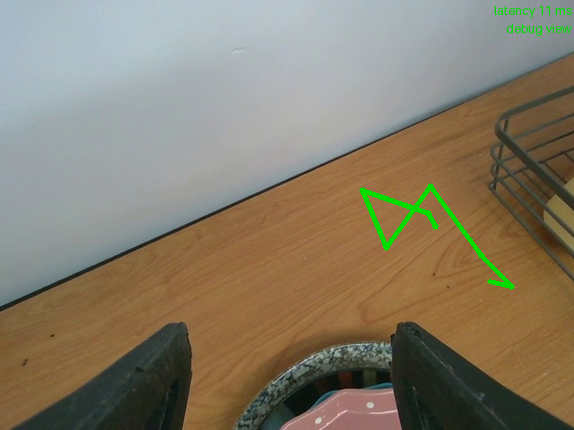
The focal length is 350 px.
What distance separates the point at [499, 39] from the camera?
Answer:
46.0cm
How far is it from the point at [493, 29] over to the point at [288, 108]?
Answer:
29.0cm
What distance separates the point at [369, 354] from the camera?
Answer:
32.3cm
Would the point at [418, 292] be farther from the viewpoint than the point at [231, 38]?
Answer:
yes
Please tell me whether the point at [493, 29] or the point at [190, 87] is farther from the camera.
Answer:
the point at [493, 29]
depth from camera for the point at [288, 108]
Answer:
39.4cm
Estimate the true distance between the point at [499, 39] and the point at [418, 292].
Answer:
35.8cm
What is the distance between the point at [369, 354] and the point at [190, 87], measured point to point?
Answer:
29.7cm
